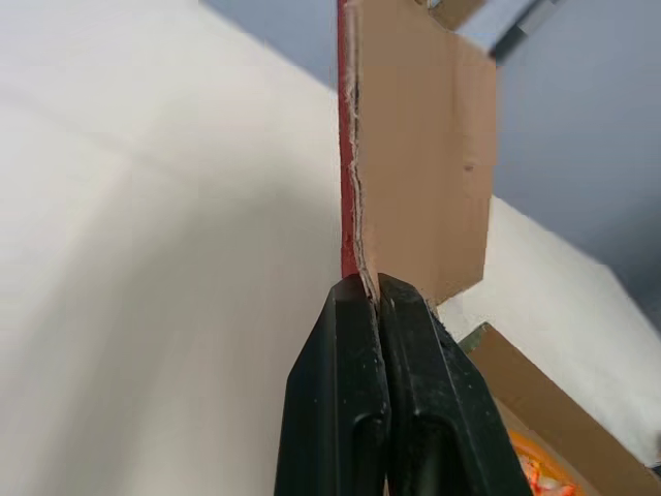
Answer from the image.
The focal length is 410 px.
Which of the spot at (x=191, y=199) and the spot at (x=99, y=328) is at the front, depth-wise? Answer: spot at (x=99, y=328)
Is distance camera to the spot at (x=446, y=379) smaller than 11 cm? (Y/N) Answer: Y
Estimate the camera's range to the spot at (x=206, y=220). (in cm) Number only. Answer: 29.7
What's the depth to the spot at (x=352, y=329), in cm? Number only. Answer: 6.9
Between the spot at (x=187, y=178) and the spot at (x=206, y=220), what's the distance, in cm? Number only. Answer: 4.5
